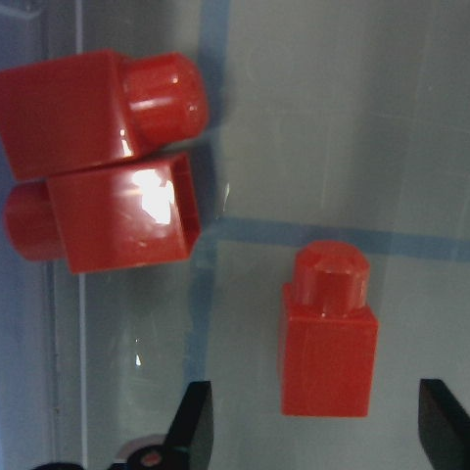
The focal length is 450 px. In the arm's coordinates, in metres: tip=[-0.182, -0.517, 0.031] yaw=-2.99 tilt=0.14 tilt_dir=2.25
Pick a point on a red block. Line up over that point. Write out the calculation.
Red block: pixel (327, 337)
Spot straight below the gripper: (313, 399)
Error right in the picture ≈ 0.004 m
Error up in the picture ≈ 0.026 m
Picture right, in the arm's axes = (cos(yaw), sin(yaw)) = (cos(-2.99), sin(-2.99)) = (-0.989, -0.151)
Picture up, in the arm's axes = (-sin(yaw), cos(yaw)) = (0.151, -0.989)
Move = error right × picture right + error up × picture up = 0.004 × (-0.989, -0.151) + 0.026 × (0.151, -0.989) = (0.000, -0.026) m
New position = tip + move = (-0.182, -0.517) + (0.000, -0.026) = (-0.182, -0.543) m
Length of the move = √(0.000² + (-0.026)²) = 0.026 m
Lined up already (within 0.02 m)? 0.026 ≥ 0.02, so no
